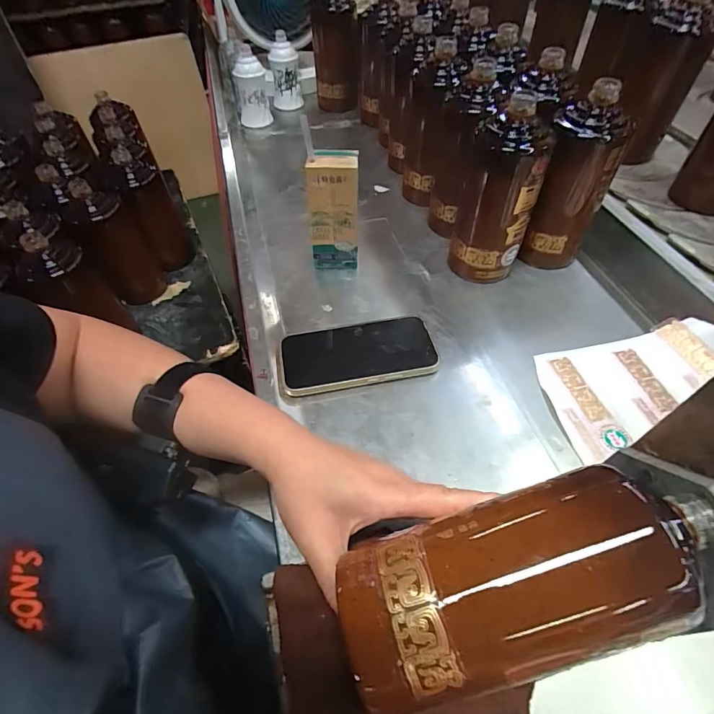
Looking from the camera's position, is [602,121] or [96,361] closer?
[96,361]

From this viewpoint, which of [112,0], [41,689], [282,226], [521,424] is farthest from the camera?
[112,0]

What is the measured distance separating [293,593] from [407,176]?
0.536m

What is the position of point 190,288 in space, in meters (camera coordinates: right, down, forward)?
(-0.279, -0.116, 0.694)

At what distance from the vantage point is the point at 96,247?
0.534m

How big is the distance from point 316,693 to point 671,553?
0.195 meters

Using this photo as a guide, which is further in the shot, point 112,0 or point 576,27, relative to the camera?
point 112,0

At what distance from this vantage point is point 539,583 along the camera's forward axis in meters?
0.204

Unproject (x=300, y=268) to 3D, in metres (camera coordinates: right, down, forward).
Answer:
(-0.072, -0.113, 0.526)

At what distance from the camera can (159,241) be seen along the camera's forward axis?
26.78 inches

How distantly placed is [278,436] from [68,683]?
156 mm

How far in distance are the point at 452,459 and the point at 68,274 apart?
0.505 m

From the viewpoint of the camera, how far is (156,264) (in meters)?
0.684

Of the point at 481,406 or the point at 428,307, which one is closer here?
the point at 481,406

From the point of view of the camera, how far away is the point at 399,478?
0.263 metres

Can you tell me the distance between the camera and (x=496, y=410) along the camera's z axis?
1.282ft

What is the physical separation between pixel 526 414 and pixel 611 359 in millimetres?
123

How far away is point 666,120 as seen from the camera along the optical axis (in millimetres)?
576

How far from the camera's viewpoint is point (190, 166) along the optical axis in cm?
159.4

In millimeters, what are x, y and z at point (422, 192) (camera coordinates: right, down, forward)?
(94, -235, 591)

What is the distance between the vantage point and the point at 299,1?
0.701 meters

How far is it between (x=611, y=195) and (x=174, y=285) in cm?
67.3

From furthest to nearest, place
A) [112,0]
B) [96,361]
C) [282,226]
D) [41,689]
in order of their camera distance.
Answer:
[112,0], [282,226], [96,361], [41,689]
